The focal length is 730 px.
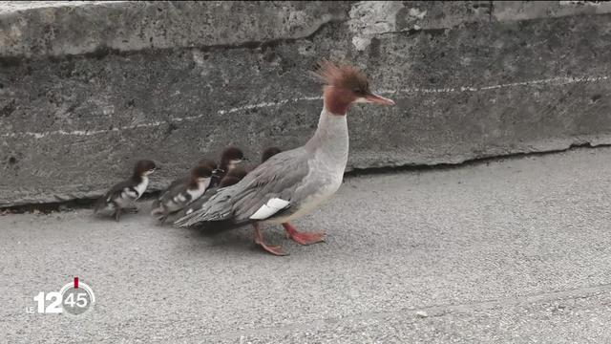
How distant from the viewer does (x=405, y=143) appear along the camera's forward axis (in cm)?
458

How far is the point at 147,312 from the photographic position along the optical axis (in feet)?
10.3

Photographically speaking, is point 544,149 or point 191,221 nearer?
point 191,221

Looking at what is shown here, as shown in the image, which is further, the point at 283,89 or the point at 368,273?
the point at 283,89

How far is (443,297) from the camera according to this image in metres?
3.22

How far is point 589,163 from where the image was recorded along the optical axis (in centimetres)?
466

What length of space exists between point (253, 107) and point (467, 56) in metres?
1.35

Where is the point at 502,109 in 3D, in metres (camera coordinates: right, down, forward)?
(1.25, -0.40, 4.61)

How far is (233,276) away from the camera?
3422 millimetres

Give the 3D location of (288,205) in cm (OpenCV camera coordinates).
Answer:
(-8, 17, 355)

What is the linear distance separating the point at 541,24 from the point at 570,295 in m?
1.95

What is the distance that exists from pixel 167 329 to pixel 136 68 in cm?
165

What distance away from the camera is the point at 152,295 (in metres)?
3.27

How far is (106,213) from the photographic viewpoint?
161 inches

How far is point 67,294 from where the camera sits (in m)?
3.28

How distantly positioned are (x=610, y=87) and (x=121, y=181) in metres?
3.13

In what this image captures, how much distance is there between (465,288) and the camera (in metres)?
3.30

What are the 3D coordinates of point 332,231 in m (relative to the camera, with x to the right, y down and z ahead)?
(0.15, 0.32, 3.95)

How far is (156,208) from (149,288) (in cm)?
81

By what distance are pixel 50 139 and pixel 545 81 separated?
301cm

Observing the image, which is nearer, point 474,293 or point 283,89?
point 474,293
